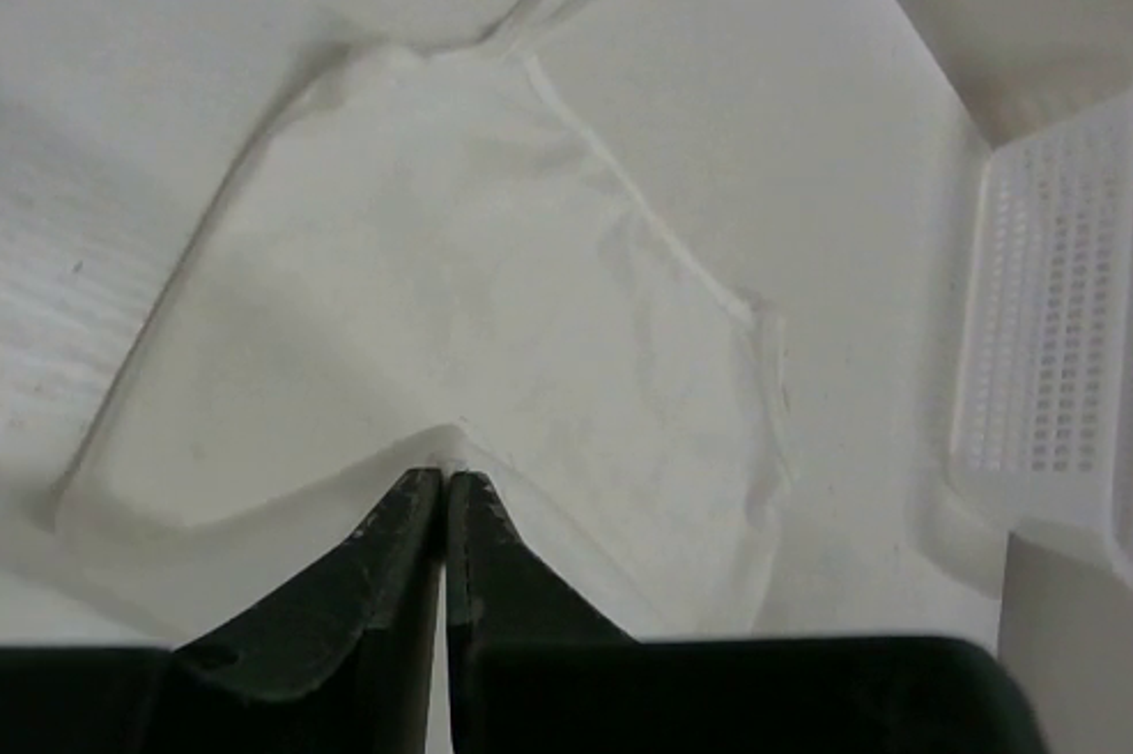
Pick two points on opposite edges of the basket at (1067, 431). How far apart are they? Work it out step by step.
Real span ~ 31.5 cm
Edge pixels: (1058, 550), (1090, 108)
Span in pixels = sqrt((1090 - 1058)**2 + (550 - 108)**2) = 443 px
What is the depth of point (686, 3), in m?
0.414
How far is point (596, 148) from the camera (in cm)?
36.9
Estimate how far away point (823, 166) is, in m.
0.507
